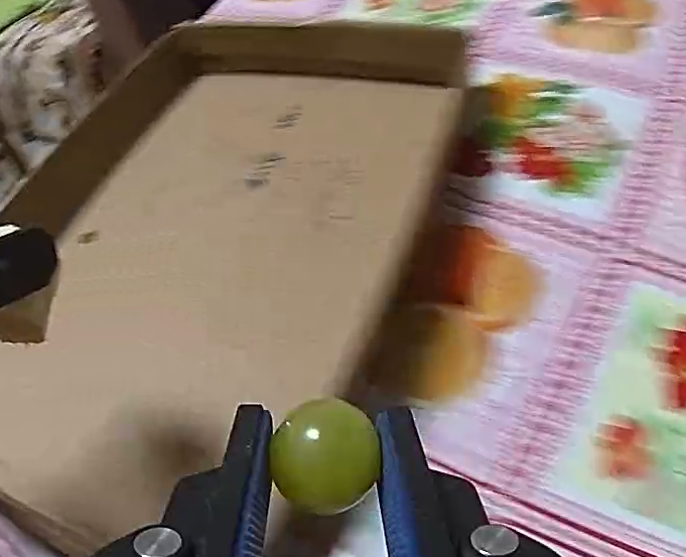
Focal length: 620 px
(1) the depth at pixel (504, 193) in meters?
Solution: Approx. 0.281 metres.
(2) What's the range from the camera to pixel (653, 405) in meters?
Solution: Approx. 0.200 metres.
(3) What's the depth of pixel (14, 130) in this frame in meters?
Solution: Approx. 1.984 metres.
